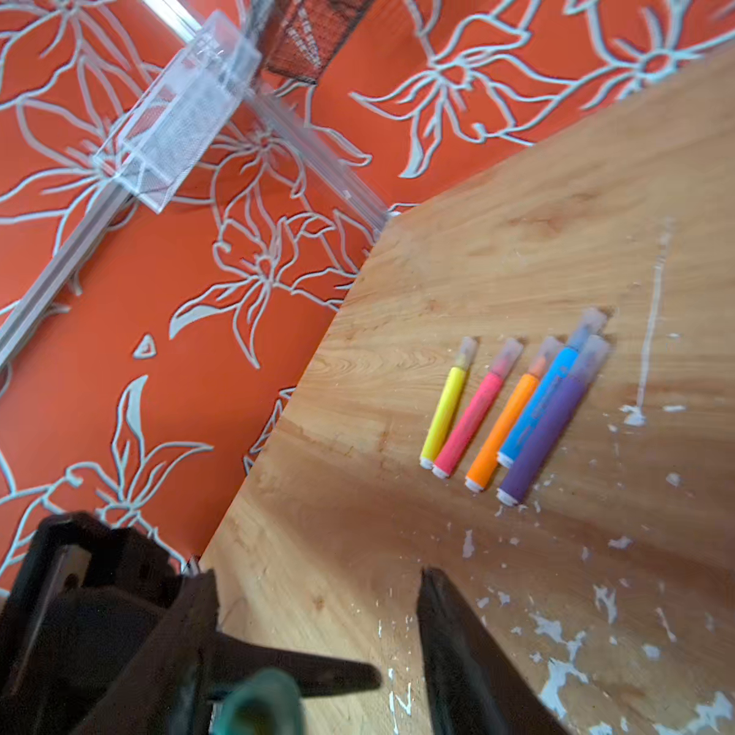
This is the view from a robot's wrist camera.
1. Looking through the wrist camera, on which side of the gripper would you find the pink-red pen at (465, 430): left or right?
[A] right
[B] left
[A]
2. To set a sponge in the same half of the image as the purple pen at (571, 389), should the robot put it in the left or right half?
[A] right
[B] left
[A]
